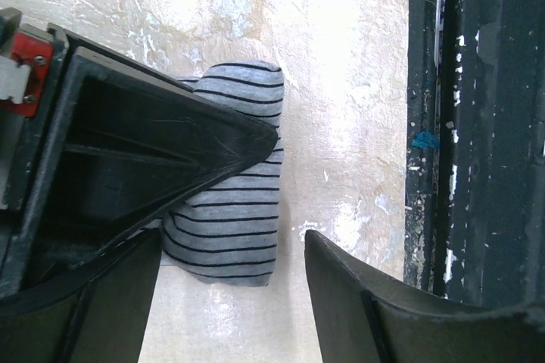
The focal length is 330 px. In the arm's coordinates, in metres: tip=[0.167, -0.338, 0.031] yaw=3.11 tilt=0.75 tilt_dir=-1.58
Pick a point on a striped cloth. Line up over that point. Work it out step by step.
Striped cloth: pixel (220, 230)
Spot straight below the gripper: (231, 236)
Offset right in the image: about -0.004 m
Offset up in the image: about 0.006 m
Image right, in the arm's axes = (cos(yaw), sin(yaw)) = (cos(3.11), sin(3.11)) = (-1.000, 0.032)
Image up, in the arm's axes = (-sin(yaw), cos(yaw)) = (-0.032, -1.000)
Move = offset right * image right + offset up * image up = -0.004 * (-1.000, 0.032) + 0.006 * (-0.032, -1.000) = (0.004, -0.006) m
New position = tip + move = (0.167, -0.338) + (0.004, -0.006) = (0.171, -0.344) m
Distance to move = sqrt(0.004^2 + (-0.006)^2) = 0.007 m
Already lined up (within 0.02 m)? 0.007 < 0.02, so yes
